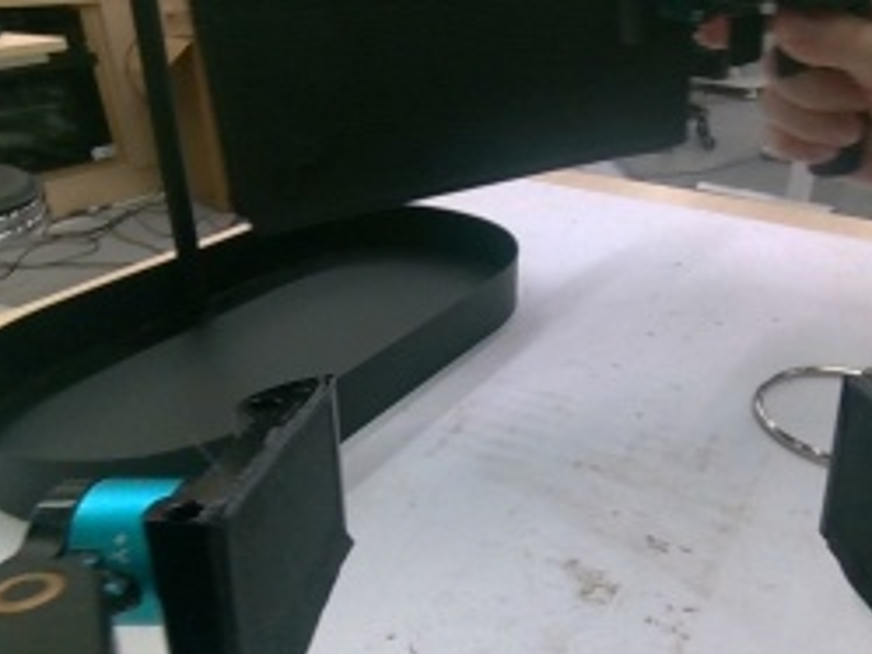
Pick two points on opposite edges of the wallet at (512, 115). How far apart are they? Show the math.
True span ≈ 18.8 cm
Opposite edges: (218, 115), (691, 115)
Span in the image = 691 - 218 = 473 px
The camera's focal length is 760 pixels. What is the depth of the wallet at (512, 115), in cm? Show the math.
Distance = focal length * true span / span in the image = 760 * 18.8 / 473 = 30.2 cm
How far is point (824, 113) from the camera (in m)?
0.336
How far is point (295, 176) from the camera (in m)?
0.273
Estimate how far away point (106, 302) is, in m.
0.364
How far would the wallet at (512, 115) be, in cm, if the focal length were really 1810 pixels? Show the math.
Distance = focal length * true span / span in the image = 1810 * 18.8 / 473 = 71.9 cm
